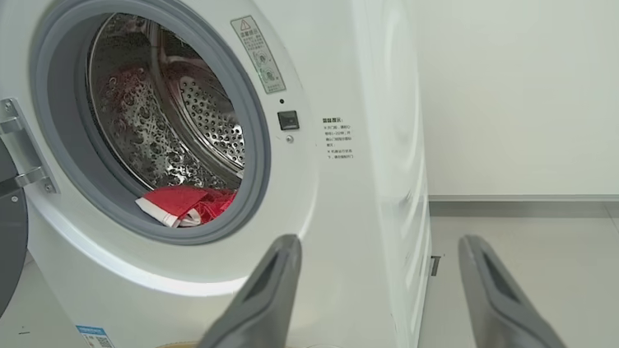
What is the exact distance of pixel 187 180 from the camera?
27.89 inches

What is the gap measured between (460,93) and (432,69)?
90mm

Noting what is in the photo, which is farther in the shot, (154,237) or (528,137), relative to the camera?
(528,137)

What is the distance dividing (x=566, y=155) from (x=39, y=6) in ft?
3.42

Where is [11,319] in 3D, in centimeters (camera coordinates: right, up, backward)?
(-73.9, -36.4, -105.8)

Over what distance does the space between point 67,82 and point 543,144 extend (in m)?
0.97

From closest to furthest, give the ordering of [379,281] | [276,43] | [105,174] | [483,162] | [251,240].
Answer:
[276,43] → [379,281] → [251,240] → [105,174] → [483,162]

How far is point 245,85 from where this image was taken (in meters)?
0.46

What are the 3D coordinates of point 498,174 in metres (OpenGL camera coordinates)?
(0.495, 0.001, -1.016)

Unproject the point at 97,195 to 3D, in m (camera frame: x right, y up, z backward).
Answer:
(-0.297, -0.032, -0.611)

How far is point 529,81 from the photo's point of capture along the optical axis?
0.91 metres

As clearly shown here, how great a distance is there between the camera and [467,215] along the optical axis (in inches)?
44.09

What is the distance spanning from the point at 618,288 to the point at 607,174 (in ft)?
1.05

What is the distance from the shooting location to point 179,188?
655mm

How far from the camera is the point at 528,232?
984 millimetres

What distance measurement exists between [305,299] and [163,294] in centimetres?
22.7

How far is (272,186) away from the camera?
511 mm

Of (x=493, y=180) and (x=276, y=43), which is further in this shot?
(x=493, y=180)

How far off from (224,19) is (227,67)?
0.05 meters

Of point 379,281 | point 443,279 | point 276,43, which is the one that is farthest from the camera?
point 443,279

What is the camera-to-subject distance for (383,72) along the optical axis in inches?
19.14

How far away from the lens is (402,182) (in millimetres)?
586

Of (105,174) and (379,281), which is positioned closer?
(379,281)
